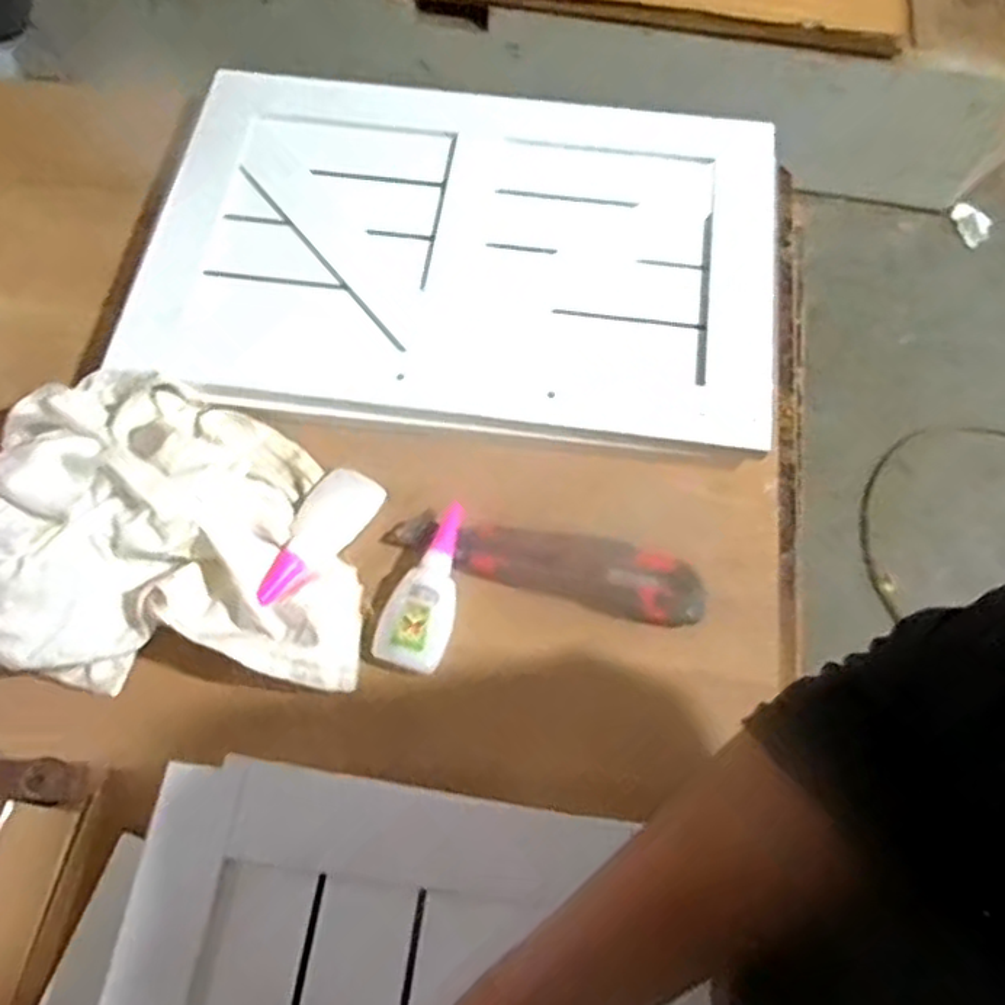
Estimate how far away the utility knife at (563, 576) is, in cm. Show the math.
Edge pixels: (400, 523), (706, 611)
Actual size across the view ≈ 19.1 cm
Size in the image = √((706 − 400)² + (611 − 523)²) = 318 px
Focal length ≈ 830 px
Depth = focal length × actual size ÷ size in the image = 830 × 19.1 ÷ 318 = 49.9 cm
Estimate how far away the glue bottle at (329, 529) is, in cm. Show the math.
Edge pixels: (368, 477), (259, 605)
Actual size across the view ≈ 10.1 cm
Size in the image = √((368 − 259)² + (605 − 477)²) = 168 px
Depth = focal length × actual size ÷ size in the image = 830 × 10.1 ÷ 168 = 49.9 cm
